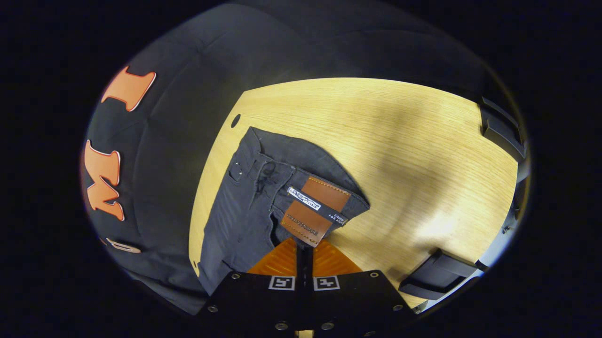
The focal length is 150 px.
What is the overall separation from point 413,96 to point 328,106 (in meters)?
0.12

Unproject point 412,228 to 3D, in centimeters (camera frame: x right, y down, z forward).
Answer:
(9.7, 5.6, 9.7)

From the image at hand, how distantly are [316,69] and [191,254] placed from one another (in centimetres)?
120.8

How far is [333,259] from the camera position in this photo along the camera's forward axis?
9.4 cm

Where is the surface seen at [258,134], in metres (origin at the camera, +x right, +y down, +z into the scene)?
(-0.084, -0.085, 0.273)

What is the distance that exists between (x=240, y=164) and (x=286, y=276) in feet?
0.85

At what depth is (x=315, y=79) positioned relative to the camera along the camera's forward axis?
0.750 feet

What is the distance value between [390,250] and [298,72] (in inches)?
27.15

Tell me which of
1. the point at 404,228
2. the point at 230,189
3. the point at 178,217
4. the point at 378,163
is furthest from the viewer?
the point at 178,217

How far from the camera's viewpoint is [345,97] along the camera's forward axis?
177 mm

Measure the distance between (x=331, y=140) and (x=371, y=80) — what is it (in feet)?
0.40

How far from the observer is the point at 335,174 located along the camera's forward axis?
0.16 metres

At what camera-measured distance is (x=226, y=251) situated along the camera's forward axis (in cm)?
24.9

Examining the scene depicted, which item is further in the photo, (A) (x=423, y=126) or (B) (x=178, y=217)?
(B) (x=178, y=217)

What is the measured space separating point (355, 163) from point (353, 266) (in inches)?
4.36

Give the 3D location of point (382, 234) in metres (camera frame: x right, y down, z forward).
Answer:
(0.074, 0.065, 0.113)

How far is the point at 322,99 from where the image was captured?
0.665 feet

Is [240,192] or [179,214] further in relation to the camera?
[179,214]

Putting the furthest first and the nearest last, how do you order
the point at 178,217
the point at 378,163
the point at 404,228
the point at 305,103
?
the point at 178,217 → the point at 305,103 → the point at 378,163 → the point at 404,228

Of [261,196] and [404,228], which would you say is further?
[261,196]

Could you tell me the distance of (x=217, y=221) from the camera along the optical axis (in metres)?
0.31

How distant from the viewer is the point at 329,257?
0.10 meters

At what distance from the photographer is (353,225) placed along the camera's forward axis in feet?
0.44
